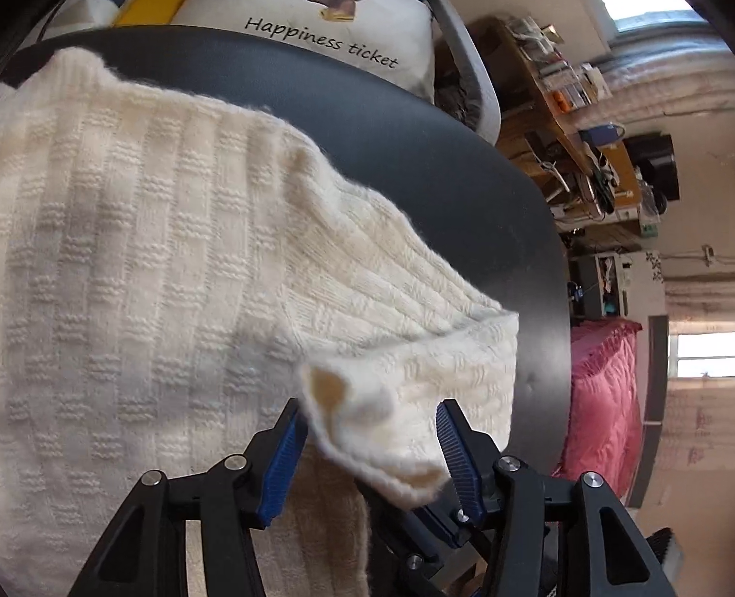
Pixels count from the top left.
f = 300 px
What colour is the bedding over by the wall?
Pink
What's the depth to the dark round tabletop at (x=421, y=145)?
25.4cm
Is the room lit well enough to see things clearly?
Yes, it's well lit
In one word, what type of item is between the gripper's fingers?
Clothing
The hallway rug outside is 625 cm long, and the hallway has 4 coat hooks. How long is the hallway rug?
The hallway rug is 625 cm long.
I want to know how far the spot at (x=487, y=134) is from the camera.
42.3cm
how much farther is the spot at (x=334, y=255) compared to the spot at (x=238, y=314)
3.5cm
